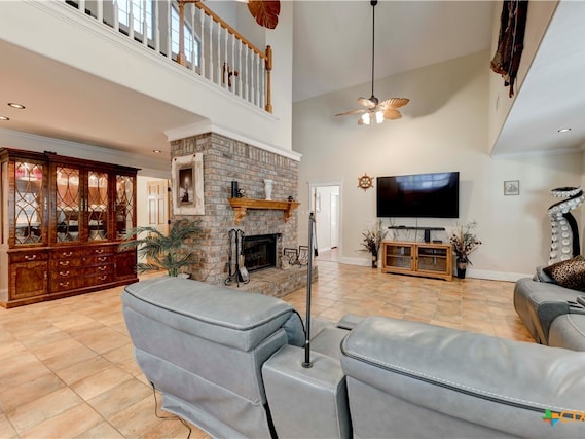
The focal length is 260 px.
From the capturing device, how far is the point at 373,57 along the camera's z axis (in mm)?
5047

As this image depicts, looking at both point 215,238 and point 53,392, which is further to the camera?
point 215,238

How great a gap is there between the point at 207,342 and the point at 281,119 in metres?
4.25

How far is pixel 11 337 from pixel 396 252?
572 centimetres

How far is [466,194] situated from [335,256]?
3.75 meters

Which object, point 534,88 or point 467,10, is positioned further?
point 467,10

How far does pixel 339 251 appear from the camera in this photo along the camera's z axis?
6.52m

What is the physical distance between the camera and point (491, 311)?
322 centimetres

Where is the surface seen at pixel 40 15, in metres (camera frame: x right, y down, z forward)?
(-1.90, -1.54, 2.03)

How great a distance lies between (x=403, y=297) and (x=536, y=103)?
2756 millimetres

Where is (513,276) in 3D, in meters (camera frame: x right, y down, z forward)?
(4.03, 1.03, 4.63)

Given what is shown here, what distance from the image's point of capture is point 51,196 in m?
3.91

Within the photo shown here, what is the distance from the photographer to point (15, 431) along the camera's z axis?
1550 millimetres

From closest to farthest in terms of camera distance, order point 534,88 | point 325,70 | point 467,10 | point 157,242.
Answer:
point 534,88, point 157,242, point 467,10, point 325,70

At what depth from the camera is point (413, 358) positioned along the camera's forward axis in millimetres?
673

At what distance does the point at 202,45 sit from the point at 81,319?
3.55 meters

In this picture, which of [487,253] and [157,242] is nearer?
[157,242]

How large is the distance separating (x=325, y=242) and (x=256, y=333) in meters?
8.28

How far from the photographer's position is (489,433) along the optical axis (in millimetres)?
588

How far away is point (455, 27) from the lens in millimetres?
4468

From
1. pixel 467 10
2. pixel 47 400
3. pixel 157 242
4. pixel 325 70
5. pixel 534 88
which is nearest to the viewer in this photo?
pixel 47 400

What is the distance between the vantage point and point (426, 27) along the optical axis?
4.57m

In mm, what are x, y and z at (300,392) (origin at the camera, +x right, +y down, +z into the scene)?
(27, 544, 821)
